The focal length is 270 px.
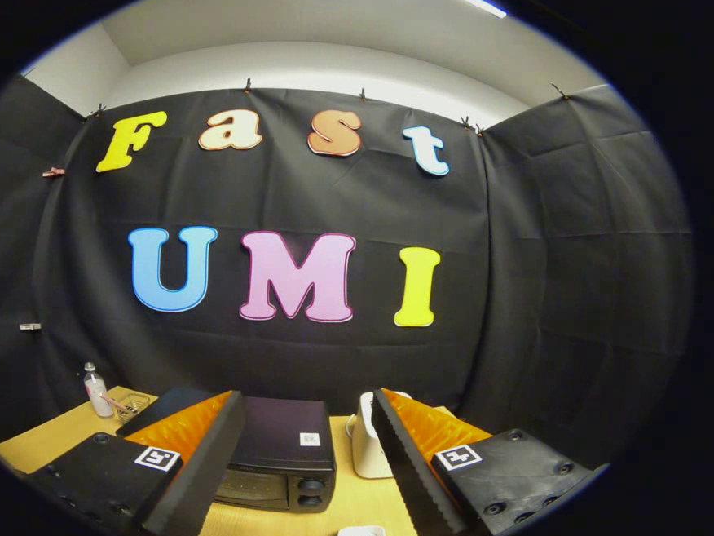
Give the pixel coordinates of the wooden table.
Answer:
[284, 535]

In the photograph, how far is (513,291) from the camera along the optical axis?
2.929ft

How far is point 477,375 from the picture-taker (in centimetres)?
93.4

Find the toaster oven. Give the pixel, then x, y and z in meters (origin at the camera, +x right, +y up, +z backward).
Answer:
(285, 458), at (-0.079, -0.285, -0.255)

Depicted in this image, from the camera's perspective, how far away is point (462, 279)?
3.100 feet

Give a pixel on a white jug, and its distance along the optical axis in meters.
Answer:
(367, 449), 0.383 meters

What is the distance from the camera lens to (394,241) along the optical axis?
882 mm

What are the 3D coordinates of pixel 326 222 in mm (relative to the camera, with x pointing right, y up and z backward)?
(-93, 166, -829)

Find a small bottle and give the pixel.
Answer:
(94, 388)

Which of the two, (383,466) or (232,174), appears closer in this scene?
(383,466)

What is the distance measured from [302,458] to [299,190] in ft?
2.652

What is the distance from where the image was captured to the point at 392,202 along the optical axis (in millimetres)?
900

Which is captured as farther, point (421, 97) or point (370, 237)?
point (421, 97)

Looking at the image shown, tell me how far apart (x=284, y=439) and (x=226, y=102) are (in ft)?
4.042

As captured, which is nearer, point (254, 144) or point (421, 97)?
point (254, 144)

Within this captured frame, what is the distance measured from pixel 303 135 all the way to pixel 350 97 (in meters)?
0.344

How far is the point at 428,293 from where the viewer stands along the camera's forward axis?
0.898m

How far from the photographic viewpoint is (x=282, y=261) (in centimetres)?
78.0

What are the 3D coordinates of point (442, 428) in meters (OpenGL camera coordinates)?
(0.040, -0.076, -0.090)

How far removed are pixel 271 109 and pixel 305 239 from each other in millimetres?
624

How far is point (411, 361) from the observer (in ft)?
2.824
